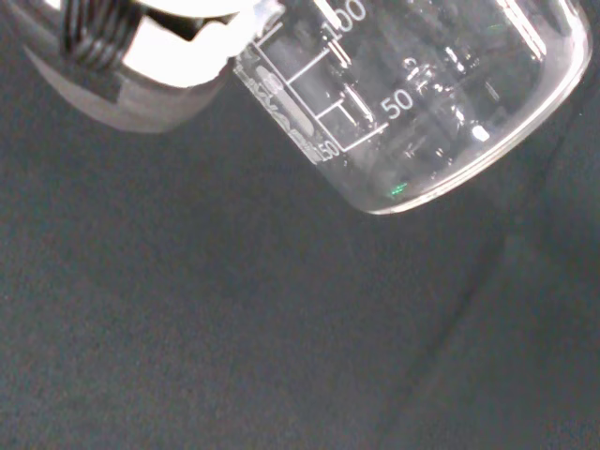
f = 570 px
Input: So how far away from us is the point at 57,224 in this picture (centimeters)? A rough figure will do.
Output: About 24 cm.
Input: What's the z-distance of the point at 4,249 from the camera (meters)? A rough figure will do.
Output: About 0.24 m.
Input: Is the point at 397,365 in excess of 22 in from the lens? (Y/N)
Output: N.
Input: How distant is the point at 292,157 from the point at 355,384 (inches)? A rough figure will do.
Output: About 5 in.
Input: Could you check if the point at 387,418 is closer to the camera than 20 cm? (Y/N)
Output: N.
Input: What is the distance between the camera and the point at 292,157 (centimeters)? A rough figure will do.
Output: About 28 cm.
